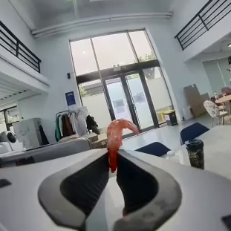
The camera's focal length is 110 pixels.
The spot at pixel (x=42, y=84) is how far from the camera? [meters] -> 3.19 m
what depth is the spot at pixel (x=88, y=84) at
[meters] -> 4.08 m
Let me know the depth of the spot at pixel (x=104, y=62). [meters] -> 4.10 m
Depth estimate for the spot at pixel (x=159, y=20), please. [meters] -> 4.09 m
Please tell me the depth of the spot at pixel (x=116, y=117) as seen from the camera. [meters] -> 4.26 m
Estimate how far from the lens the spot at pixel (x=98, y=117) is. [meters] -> 4.16 m
